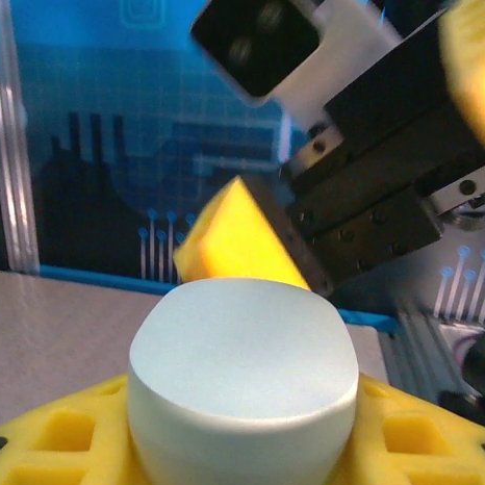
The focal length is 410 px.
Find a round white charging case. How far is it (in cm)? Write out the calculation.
Pixel: (243, 364)
Endpoints: (128, 388), (356, 388)
Size in pixels = 356 - 128 = 228 px
Real size ≈ 3.7 cm
Distance = focal length × real size / size in pixels = 410 × 3.7 / 228 = 6.7 cm
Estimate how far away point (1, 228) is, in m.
0.775
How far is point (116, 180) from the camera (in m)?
0.740
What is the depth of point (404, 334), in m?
0.644
